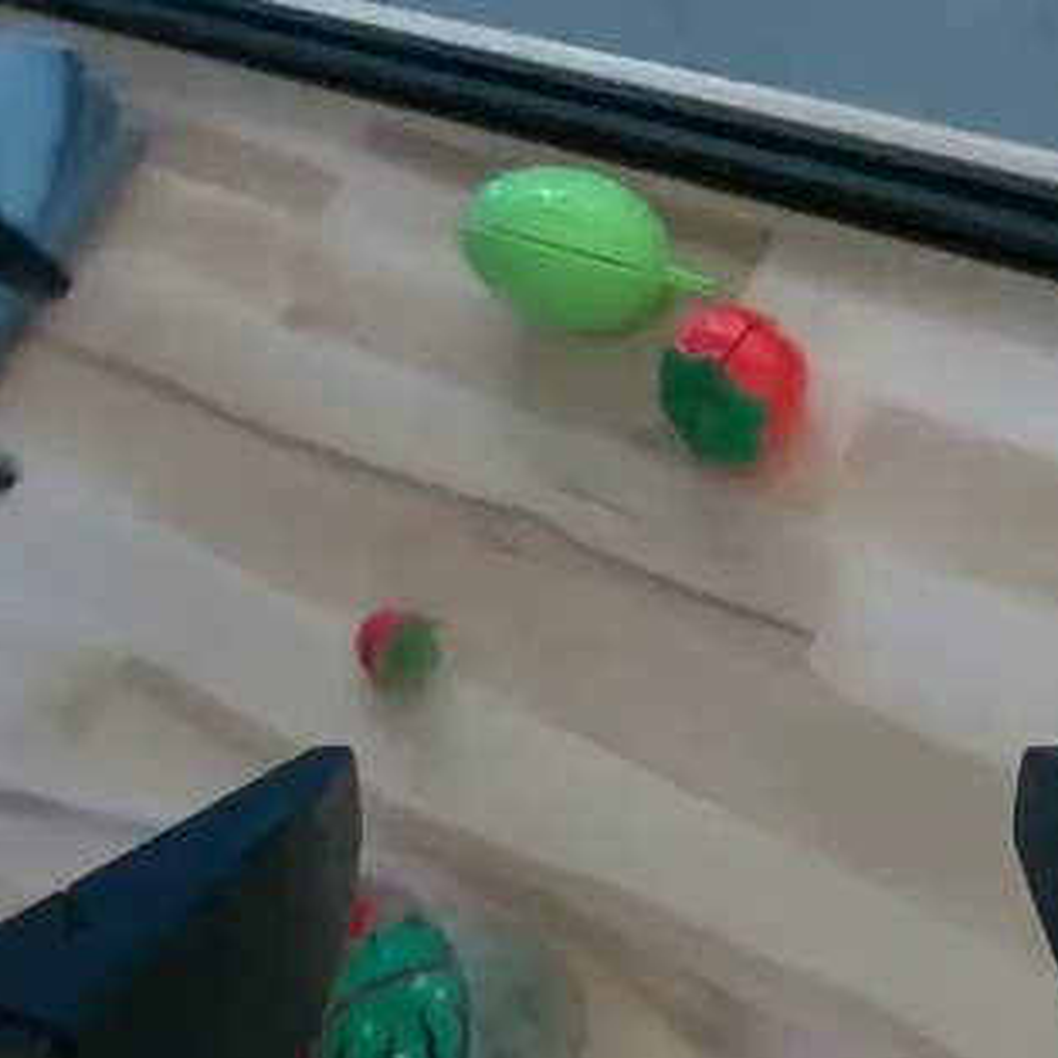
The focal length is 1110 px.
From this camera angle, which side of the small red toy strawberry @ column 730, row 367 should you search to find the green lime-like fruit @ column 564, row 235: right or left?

left

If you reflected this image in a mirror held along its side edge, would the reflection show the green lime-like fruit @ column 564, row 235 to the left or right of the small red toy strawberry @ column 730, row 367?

right

